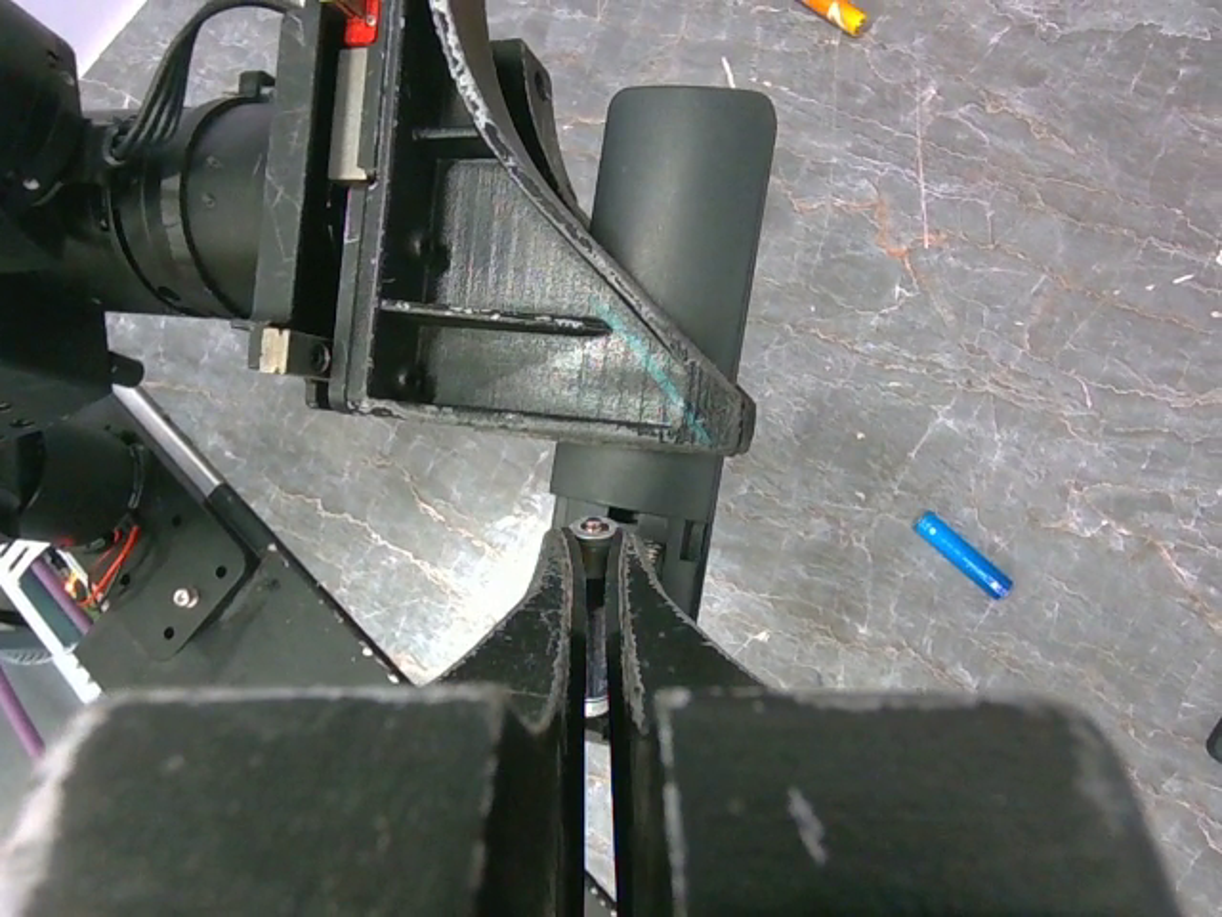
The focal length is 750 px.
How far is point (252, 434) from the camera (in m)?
0.393
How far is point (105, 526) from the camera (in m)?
0.374
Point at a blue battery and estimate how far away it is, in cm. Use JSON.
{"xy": [948, 543], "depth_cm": 30.0}
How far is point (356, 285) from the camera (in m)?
0.158
